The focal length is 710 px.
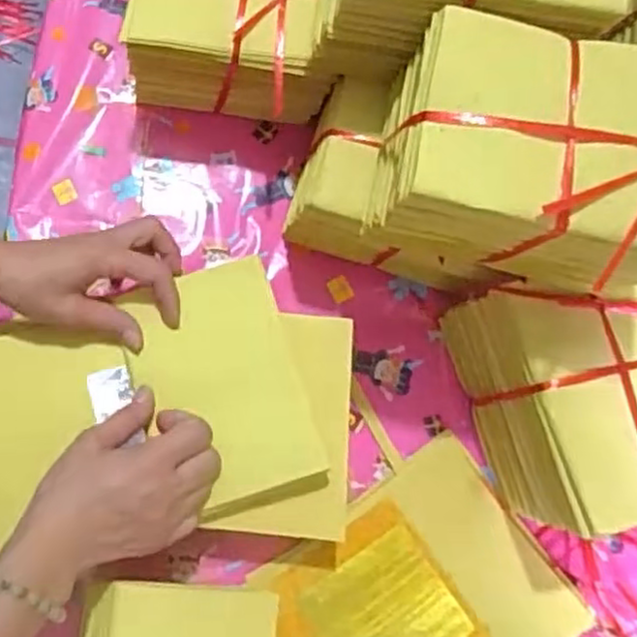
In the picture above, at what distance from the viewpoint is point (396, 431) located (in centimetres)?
62.4

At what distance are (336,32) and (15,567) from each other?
1.239 ft

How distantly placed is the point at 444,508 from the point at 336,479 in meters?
0.122

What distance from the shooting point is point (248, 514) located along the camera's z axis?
1.735ft

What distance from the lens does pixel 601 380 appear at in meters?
0.514

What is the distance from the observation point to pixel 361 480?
2.014 ft

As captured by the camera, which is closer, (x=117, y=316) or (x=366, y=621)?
(x=117, y=316)

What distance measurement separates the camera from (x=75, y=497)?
42.8cm

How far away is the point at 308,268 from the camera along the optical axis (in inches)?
24.71

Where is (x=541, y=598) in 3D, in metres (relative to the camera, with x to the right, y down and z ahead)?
(0.159, 0.204, 0.605)

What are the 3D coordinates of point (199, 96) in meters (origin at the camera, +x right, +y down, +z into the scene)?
(-0.101, -0.190, 0.584)

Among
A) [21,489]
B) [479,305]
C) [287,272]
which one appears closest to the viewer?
[21,489]

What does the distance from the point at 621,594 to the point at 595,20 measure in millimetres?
441

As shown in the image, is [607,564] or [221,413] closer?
[221,413]

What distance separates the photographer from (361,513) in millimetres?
608

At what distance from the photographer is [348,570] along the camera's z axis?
0.599 metres

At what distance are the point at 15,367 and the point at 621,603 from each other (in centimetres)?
49.8

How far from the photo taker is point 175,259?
1.697 ft

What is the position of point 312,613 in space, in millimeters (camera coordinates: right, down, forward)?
(-10, 221, 590)

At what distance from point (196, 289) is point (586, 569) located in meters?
0.375

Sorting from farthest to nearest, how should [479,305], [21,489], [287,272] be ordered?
[287,272], [479,305], [21,489]

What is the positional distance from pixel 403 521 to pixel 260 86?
1.193ft

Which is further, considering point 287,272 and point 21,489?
point 287,272
